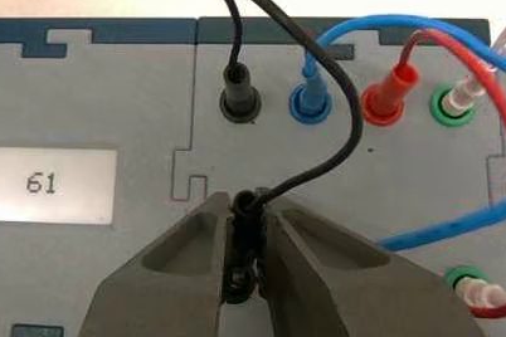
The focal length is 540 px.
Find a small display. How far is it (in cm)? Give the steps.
Location: (37, 184)
Endpoints: (41, 221), (43, 148)
Size in the image = √((43 - 41)² + (221 - 148)²) = 73 px
Physical size ≈ 2.5 cm
Distance = focal length × physical size / size in the image = 540 × 2.5 / 73 = 18.5 cm
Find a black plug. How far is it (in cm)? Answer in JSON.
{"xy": [241, 97], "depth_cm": 16.5}
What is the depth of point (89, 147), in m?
0.18
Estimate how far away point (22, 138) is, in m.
0.19
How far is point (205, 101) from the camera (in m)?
0.18
